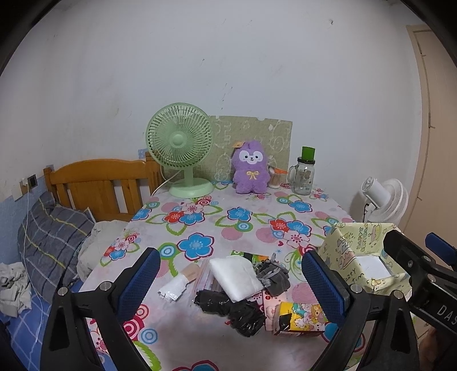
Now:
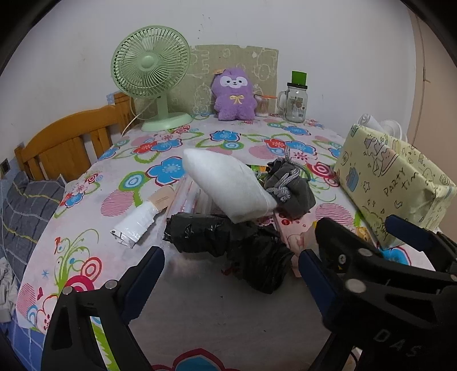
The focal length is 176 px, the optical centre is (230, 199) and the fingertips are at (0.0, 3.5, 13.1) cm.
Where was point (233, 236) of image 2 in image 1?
[231, 309]
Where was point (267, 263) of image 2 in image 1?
[249, 322]
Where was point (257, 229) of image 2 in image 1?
[245, 305]
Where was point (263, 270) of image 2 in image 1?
[246, 325]
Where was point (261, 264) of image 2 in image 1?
[245, 322]
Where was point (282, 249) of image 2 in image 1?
[259, 315]
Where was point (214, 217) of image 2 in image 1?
[223, 296]
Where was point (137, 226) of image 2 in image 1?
[175, 290]
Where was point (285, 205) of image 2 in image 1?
[268, 288]
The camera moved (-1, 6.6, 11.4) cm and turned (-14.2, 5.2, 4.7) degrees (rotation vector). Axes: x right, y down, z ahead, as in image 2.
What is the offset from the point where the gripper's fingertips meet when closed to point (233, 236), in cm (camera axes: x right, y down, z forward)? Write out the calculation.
In image 1: (231, 309)
Lens distortion: too large to triangulate
Depth ≈ 11.6 cm
Right of the camera = (x - centre x) × depth / focal length = (233 - 230) × 11.6 / 176 = 0.2 cm
Down from the camera = (y - centre y) × depth / focal length = (236 - 199) × 11.6 / 176 = 2.4 cm
From the fingertips = (right, down, depth) - fingertips = (0.2, 2.4, 11.6) - (0.0, 3.5, 13.1) = (0.2, -1.1, -1.5) cm
Between the fingers? maybe
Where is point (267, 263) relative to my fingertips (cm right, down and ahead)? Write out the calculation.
In image 1: (249, 322)
Lens distortion: too large to triangulate
Depth ≈ 11.9 cm
Right of the camera ≈ 2.7 cm
Down from the camera ≈ 4.6 cm
From the fingertips = (right, down, depth) - fingertips = (2.7, 4.6, 11.9) - (0.0, 3.5, 13.1) = (2.7, 1.1, -1.2) cm
Between the fingers? maybe
